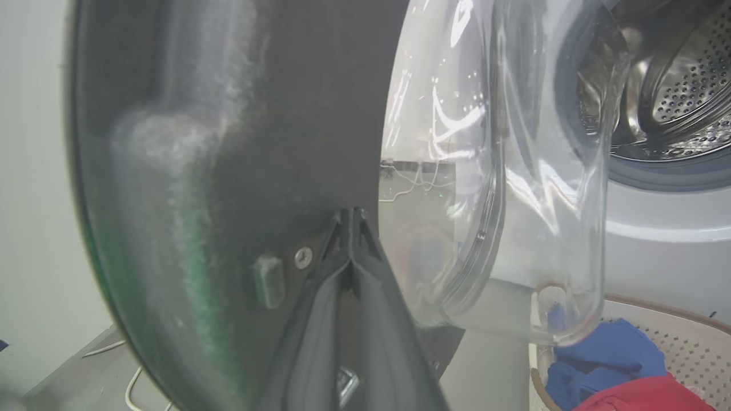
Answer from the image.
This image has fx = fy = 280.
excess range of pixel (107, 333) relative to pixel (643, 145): 0.326 meters
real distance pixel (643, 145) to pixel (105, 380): 1.222 meters
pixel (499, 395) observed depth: 0.481 meters
